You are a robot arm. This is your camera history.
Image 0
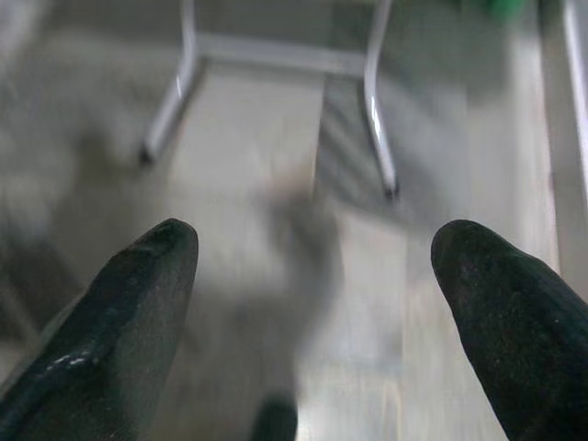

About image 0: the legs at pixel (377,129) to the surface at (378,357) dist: 40.5cm.
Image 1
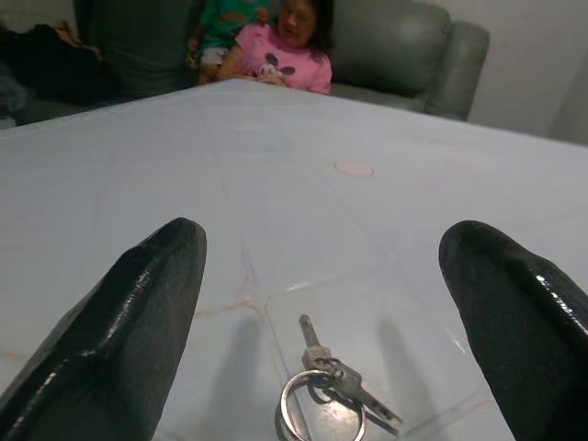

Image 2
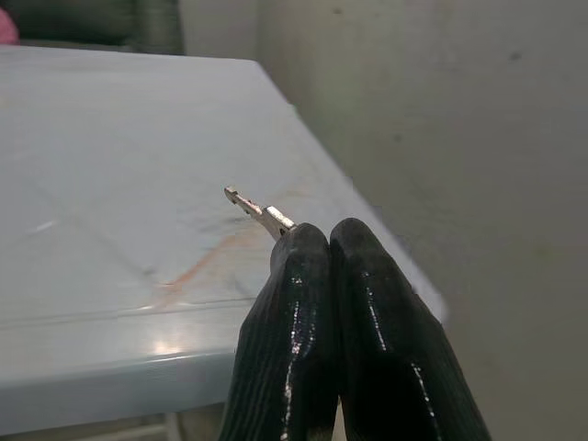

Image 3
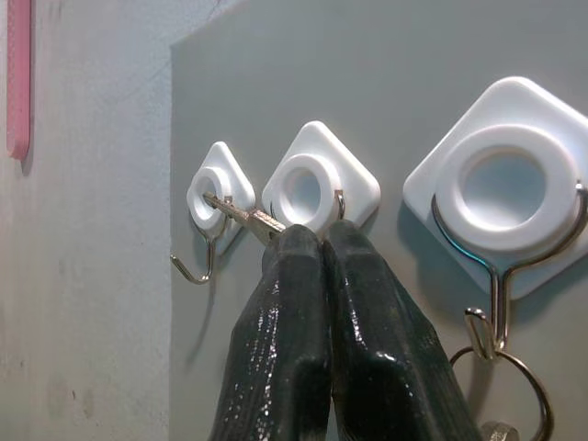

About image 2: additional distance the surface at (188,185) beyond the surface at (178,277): 8.3cm.
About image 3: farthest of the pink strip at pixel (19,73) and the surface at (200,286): The pink strip at pixel (19,73).
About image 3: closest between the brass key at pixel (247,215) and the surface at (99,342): The brass key at pixel (247,215).
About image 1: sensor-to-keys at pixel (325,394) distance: 17.3cm.
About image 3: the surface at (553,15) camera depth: 8.6cm.
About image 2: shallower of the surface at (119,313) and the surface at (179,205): The surface at (119,313).
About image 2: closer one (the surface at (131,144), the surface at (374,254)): The surface at (374,254).
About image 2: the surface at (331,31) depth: 88.7cm.
